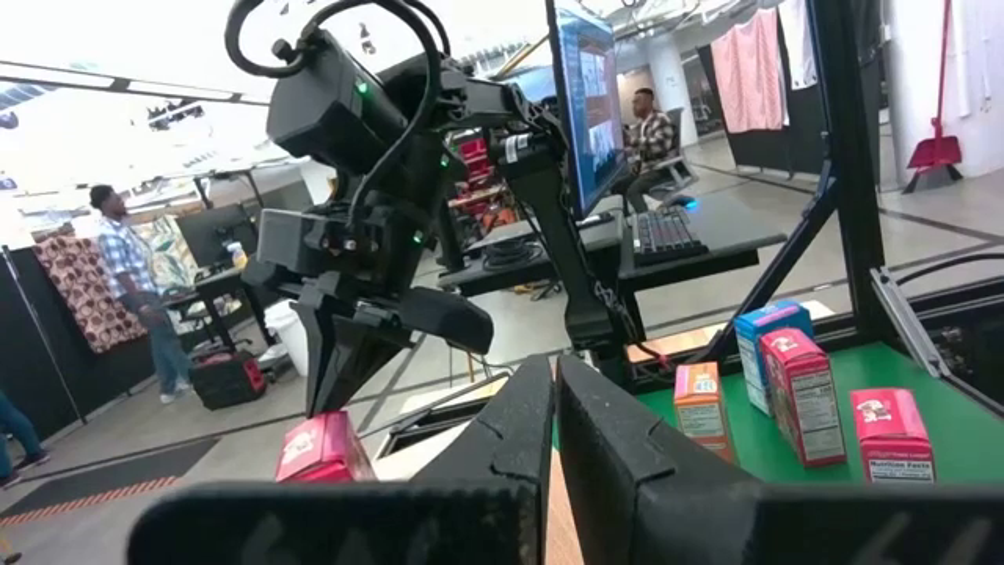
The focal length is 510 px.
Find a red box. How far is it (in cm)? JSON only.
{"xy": [803, 399], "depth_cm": 49.6}
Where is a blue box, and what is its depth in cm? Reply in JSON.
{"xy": [782, 314], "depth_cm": 57.2}
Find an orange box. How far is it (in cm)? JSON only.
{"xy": [702, 422], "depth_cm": 48.5}
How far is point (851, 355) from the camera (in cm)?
68.0
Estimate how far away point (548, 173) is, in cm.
60.4
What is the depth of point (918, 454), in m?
0.348
